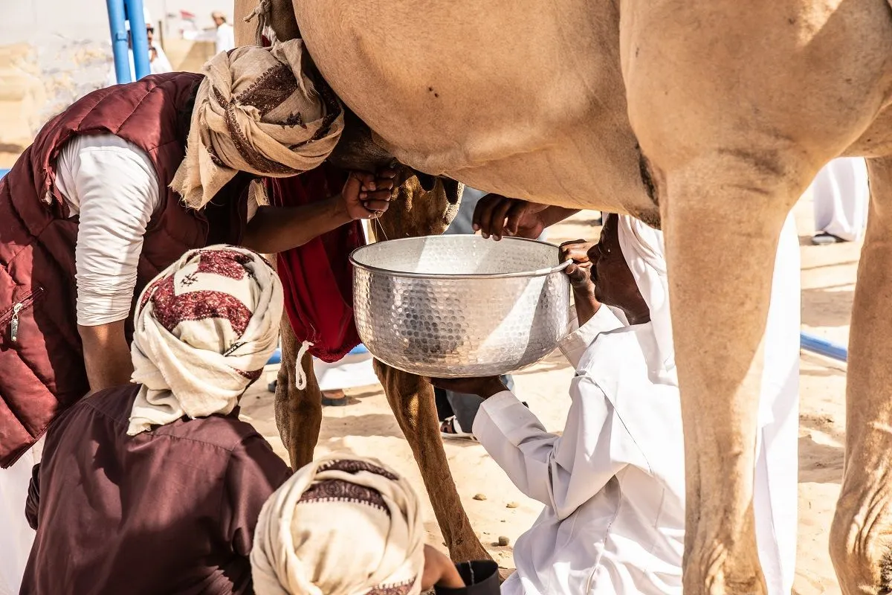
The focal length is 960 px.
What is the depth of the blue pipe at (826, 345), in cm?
414.5
